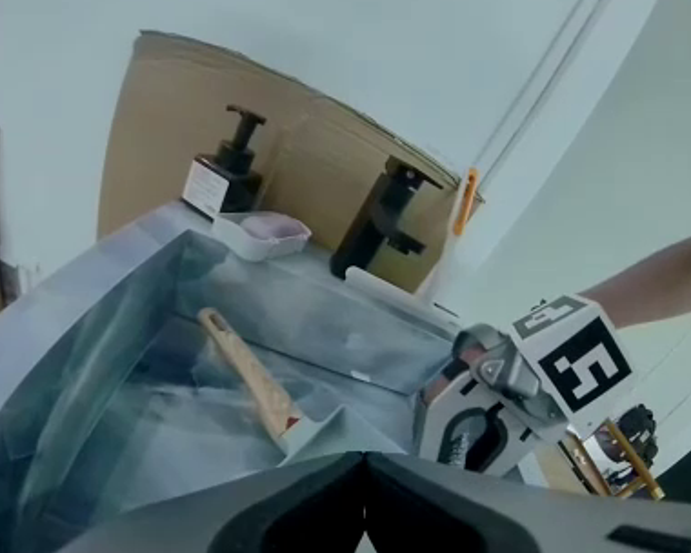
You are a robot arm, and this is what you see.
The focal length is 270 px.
**How far is the handle @ (250, 375) from me, looking through this camera in cm?**
26.4

**Estimate the true distance between the handle @ (250, 375) and point (322, 295). [cm]**
13.1

**how about point (322, 295), is it farther than 20 cm from the camera**
Yes.

**Which is closer to where the photo was taken from, point (390, 479) or point (173, 412)?**
point (390, 479)

**Next: point (199, 308) or point (211, 468), which is closer to the camera?**
point (211, 468)

**Which of these is closer to the viewer: point (239, 208) or point (364, 466)?**
point (364, 466)

**Measure how far point (239, 208) and point (173, 412) are from each other. [cm]**
25.3

